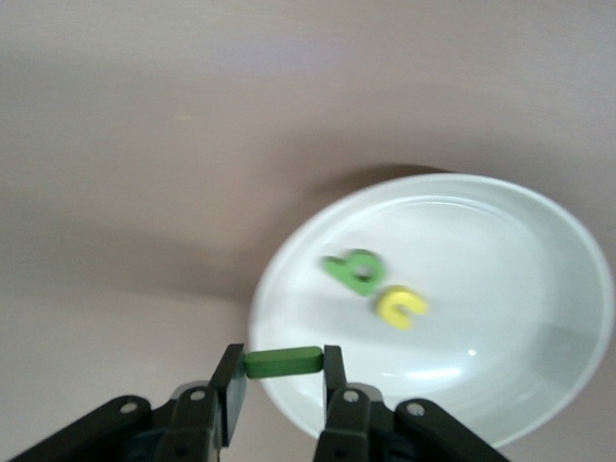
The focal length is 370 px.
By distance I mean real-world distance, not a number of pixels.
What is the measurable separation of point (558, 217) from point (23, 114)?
282 mm

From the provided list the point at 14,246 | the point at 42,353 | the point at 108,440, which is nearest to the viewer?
the point at 108,440

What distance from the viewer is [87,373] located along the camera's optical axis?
26.4 centimetres

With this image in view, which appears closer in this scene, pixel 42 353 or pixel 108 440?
pixel 108 440

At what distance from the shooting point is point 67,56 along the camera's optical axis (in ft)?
0.605

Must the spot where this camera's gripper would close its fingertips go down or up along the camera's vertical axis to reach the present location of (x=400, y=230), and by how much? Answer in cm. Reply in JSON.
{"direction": "up", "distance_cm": 6.1}

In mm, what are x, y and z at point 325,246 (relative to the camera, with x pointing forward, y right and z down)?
(209, 9, 8)

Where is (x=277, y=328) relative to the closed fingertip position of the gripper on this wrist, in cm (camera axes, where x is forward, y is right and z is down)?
(6.1, -0.9, -0.2)

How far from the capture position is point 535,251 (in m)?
0.205

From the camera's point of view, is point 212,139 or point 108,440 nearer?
point 108,440

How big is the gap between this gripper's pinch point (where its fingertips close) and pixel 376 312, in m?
0.085

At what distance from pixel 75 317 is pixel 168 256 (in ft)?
0.276

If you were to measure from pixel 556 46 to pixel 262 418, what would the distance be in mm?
290

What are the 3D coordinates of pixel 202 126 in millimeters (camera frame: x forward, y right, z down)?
(195, -57, -56)

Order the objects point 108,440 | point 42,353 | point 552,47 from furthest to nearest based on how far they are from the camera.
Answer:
1. point 42,353
2. point 552,47
3. point 108,440

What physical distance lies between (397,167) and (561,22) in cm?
9.8

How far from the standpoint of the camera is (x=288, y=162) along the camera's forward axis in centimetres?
20.1

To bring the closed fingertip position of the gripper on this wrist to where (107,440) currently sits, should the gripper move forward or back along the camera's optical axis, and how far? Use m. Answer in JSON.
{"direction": "back", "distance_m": 0.067}

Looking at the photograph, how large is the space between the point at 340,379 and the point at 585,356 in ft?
0.570

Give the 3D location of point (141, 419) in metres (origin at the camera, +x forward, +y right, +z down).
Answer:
(0.106, -0.049, 0.054)

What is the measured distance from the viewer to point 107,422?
0.103 meters

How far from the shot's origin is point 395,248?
213 millimetres

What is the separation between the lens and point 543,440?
0.270 m

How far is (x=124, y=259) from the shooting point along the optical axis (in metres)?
0.227

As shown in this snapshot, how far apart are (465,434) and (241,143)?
162mm

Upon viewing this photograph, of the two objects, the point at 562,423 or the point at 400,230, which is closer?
the point at 400,230

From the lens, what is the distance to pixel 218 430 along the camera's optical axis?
11.7 centimetres
